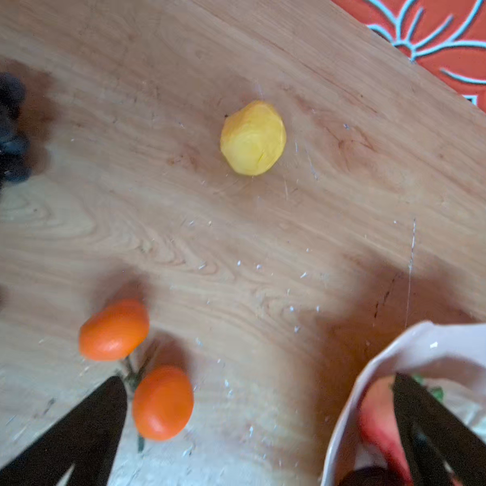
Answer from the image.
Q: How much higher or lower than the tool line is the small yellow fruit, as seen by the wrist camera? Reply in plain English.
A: Looks like 5.5 centimetres up.
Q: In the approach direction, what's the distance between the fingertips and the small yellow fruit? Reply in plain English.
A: Something like 16.0 centimetres.
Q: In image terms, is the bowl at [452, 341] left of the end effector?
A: No
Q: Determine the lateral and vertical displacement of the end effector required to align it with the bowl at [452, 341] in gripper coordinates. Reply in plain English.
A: Move 17.5 centimetres right and 10.1 centimetres down.
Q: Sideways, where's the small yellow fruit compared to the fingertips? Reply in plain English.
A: Just about 0.2 centimetres left.
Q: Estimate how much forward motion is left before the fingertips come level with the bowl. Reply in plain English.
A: Something like 11.3 centimetres.
